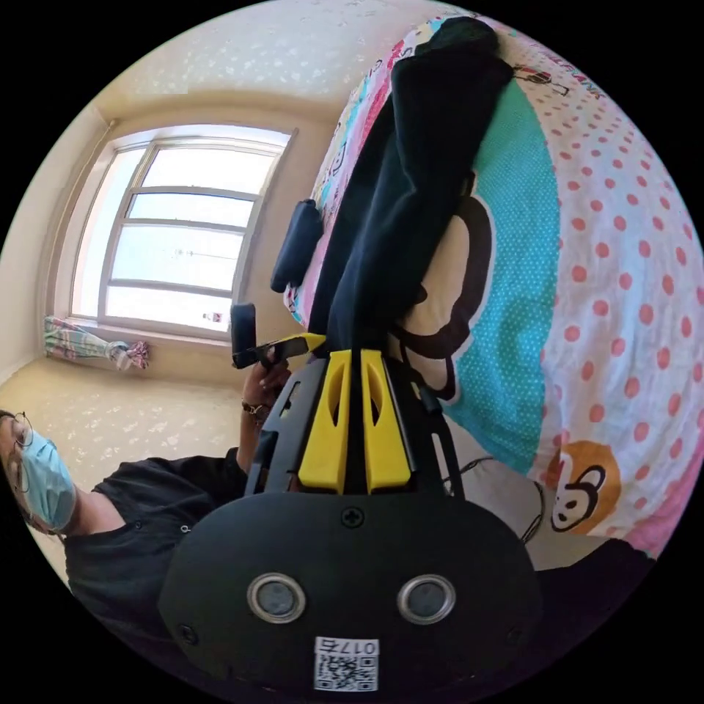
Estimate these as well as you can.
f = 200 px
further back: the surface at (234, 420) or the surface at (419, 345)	The surface at (234, 420)
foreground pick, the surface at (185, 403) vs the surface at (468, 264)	The surface at (468, 264)
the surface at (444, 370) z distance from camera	144 mm
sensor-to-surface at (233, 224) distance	1269 mm
